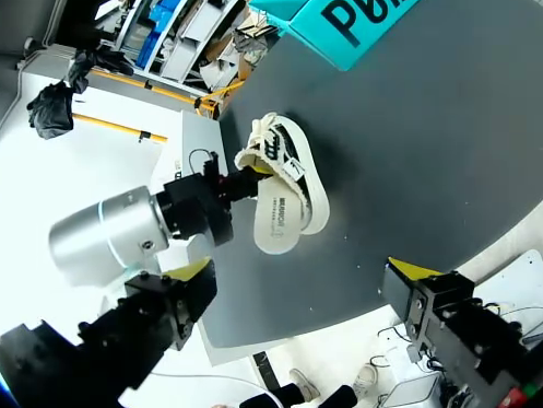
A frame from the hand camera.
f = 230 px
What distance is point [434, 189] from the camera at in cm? 23.9 cm
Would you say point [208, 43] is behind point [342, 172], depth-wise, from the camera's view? yes
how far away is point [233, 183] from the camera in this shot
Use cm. 35.1 cm
